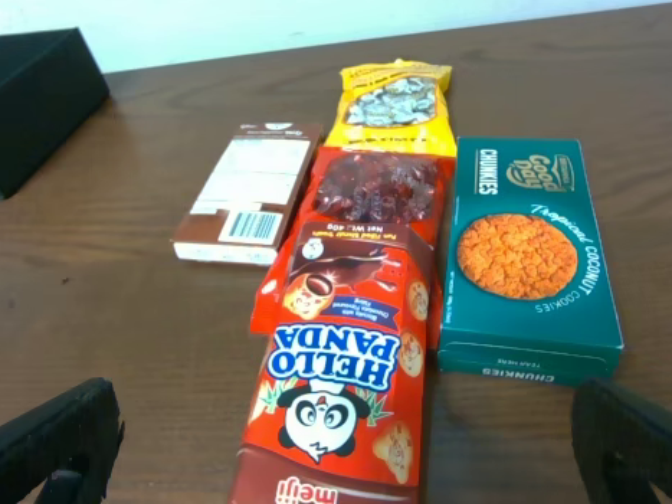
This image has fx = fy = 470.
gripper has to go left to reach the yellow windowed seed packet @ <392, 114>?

no

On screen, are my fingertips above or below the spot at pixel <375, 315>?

below

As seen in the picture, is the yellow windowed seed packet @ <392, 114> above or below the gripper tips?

above

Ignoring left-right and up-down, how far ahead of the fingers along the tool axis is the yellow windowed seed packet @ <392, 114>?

12.6 in

